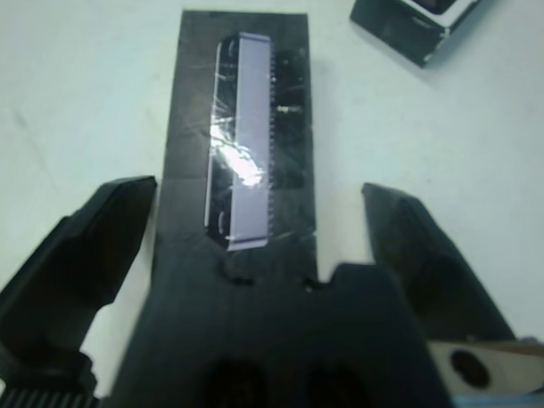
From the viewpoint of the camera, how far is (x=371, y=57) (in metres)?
0.150

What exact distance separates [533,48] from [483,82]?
0.171ft

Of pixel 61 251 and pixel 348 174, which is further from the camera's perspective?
pixel 348 174

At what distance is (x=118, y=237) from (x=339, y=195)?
0.095 meters

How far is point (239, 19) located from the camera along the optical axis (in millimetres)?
114

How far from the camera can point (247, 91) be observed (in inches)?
4.14

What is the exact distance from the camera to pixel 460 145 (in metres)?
0.138

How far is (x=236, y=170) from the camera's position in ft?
0.315

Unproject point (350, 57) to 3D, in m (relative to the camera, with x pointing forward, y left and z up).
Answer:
(0.149, -0.044, 0.081)

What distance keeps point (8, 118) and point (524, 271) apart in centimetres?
26.3

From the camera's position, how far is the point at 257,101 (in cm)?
10.4

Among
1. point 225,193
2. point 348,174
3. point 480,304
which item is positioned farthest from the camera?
point 348,174

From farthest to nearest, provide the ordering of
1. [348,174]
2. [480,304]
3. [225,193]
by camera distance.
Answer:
[348,174] → [225,193] → [480,304]

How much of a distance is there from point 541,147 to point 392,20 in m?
0.103

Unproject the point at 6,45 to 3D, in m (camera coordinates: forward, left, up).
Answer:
(0.138, 0.151, 0.090)

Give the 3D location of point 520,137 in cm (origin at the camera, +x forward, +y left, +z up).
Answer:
(14.2, -13.1, 3.5)

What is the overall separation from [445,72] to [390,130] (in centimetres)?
5.2

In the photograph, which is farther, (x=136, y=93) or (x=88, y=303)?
(x=136, y=93)

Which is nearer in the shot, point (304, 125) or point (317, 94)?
point (304, 125)

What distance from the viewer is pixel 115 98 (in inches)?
5.27

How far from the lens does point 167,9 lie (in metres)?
0.151

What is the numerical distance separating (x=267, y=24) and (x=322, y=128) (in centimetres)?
5.2

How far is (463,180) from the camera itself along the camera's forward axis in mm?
133
